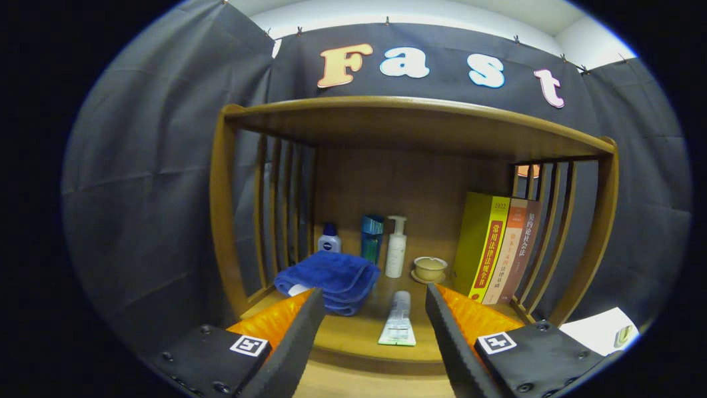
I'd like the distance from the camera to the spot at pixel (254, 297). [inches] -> 15 inches.
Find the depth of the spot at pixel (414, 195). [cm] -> 56 centimeters.
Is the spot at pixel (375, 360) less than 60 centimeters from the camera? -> Yes.
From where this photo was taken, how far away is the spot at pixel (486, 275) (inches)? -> 14 inches.
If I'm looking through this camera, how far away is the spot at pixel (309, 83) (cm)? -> 100 centimeters.
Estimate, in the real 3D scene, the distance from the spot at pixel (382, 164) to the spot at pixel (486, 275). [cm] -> 41 centimeters.
